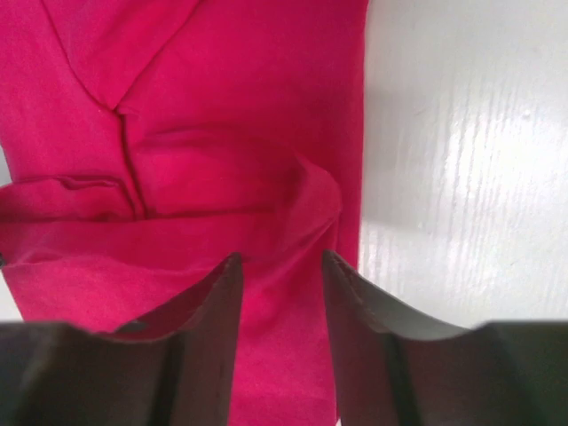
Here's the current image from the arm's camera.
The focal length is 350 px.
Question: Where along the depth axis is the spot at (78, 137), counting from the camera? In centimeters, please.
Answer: 19.2

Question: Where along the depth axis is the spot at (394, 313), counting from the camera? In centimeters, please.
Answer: 8.0

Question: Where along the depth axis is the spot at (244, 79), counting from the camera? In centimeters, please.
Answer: 16.9

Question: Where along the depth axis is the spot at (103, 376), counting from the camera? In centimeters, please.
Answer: 4.1

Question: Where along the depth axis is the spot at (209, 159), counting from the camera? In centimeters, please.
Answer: 17.8

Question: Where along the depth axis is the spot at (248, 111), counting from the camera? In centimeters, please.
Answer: 17.4

